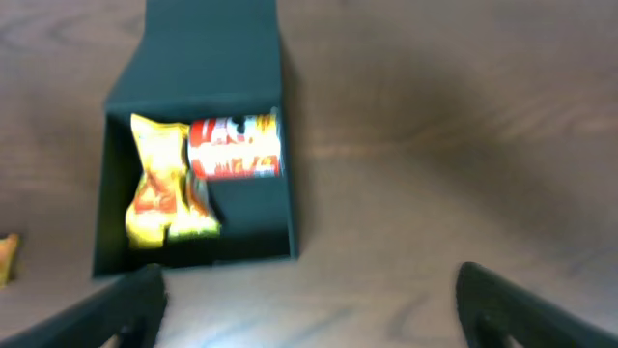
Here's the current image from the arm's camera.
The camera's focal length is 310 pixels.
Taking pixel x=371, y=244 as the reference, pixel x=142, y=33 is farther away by eighty-seven millimetres.
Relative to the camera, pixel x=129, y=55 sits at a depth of four hundred fifty-five millimetres.
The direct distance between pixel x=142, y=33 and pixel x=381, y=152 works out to three hundred ninety-four millimetres.
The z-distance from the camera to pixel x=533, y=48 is four hundred fifty-nine millimetres.
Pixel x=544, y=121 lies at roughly four hundred twenty-six millimetres from the camera.
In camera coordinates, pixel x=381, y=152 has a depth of four hundred thirteen millimetres.
